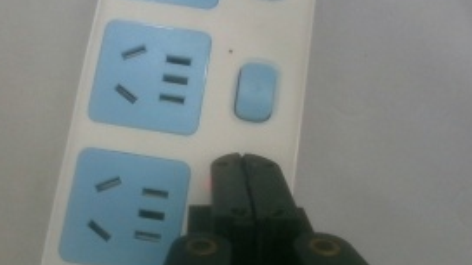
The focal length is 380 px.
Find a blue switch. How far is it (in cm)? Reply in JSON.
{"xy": [257, 75], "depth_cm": 11.6}
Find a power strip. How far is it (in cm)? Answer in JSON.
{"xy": [191, 89], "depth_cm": 11.7}
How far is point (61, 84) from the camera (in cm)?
14.7
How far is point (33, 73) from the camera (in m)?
0.148
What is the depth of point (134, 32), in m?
0.120
